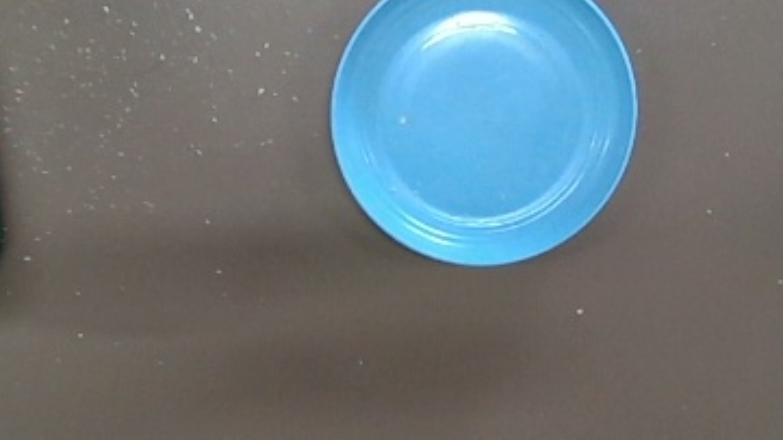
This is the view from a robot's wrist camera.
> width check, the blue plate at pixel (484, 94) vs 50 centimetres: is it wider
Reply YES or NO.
NO
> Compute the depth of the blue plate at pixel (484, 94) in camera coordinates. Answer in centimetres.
55.8
